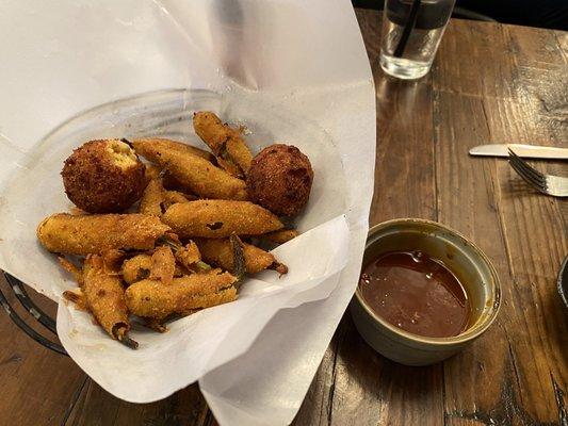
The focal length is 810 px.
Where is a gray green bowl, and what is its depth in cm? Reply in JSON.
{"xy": [456, 263], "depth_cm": 48.2}
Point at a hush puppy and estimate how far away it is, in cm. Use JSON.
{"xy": [103, 177], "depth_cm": 46.4}
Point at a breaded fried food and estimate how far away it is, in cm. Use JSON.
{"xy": [99, 232], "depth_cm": 46.0}
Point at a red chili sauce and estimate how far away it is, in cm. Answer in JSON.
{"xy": [416, 294], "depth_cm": 47.2}
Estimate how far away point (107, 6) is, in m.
0.553
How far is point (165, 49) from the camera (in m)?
0.566
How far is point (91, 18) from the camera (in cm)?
54.9
